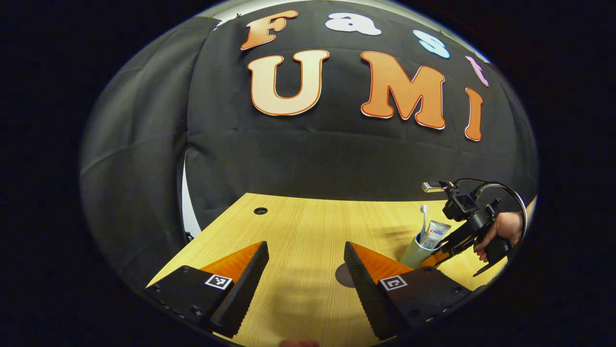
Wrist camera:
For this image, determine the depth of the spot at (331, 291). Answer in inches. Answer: 9.8 inches.
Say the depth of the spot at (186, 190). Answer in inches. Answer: 22.6 inches.
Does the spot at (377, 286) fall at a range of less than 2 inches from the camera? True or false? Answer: False.
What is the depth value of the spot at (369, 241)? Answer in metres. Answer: 0.408 metres.
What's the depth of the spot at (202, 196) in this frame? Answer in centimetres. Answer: 61.3 centimetres.
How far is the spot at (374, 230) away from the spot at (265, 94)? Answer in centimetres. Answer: 68.2 centimetres.
